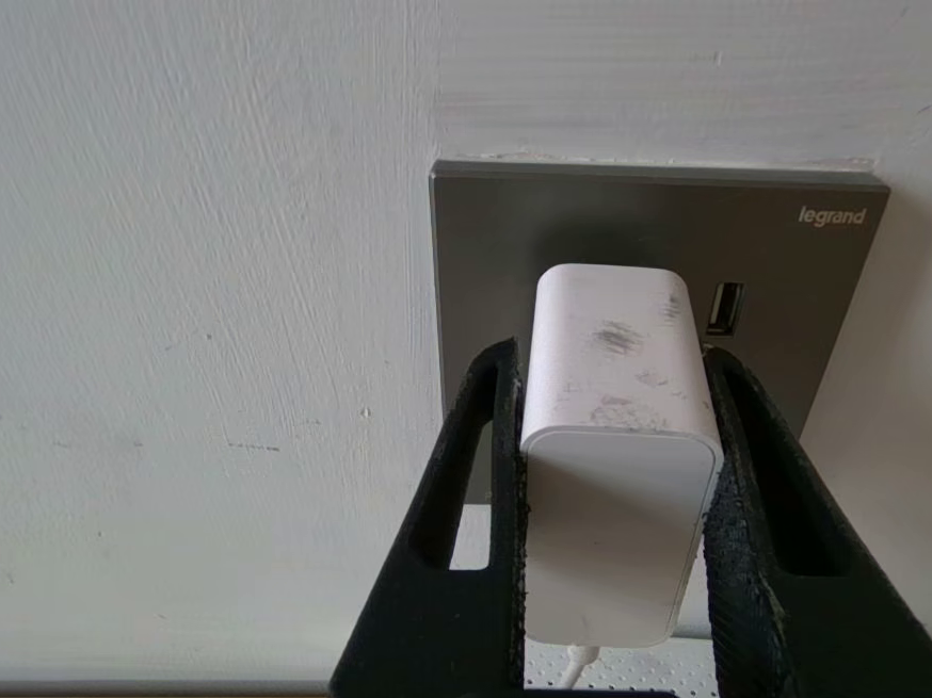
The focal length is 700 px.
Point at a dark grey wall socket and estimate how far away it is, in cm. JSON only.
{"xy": [801, 277], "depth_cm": 13.8}
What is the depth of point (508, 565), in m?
0.081
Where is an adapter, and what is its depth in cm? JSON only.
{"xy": [614, 469], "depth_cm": 10.0}
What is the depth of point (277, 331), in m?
0.151
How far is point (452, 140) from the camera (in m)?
0.127
